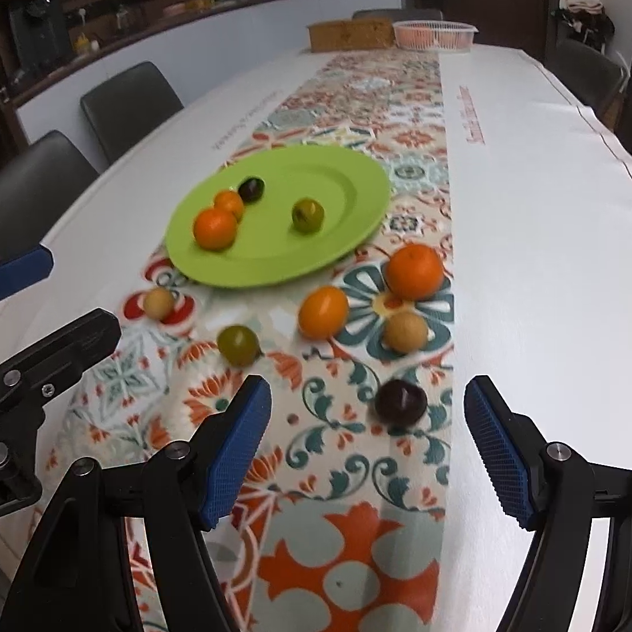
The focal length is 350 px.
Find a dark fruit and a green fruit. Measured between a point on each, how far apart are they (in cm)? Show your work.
Dark fruit: pixel (402, 401), depth ≈ 18.0 cm
Green fruit: pixel (306, 210), depth ≈ 28.6 cm
Gap across the image ≈ 14.2 cm
Depth gap = 28.6 - 18.0 = 10.6 cm
Straight-line distance = sqrt(gap across the image^2 + depth gap^2) = sqrt(14.2^2 + 10.6^2) = 17.7 cm
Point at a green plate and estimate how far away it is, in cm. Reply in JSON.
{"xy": [341, 179], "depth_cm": 34.9}
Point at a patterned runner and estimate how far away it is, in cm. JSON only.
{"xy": [332, 540], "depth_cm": 14.7}
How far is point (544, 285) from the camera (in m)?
0.251
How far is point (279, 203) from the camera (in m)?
0.339
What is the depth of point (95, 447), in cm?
17.9
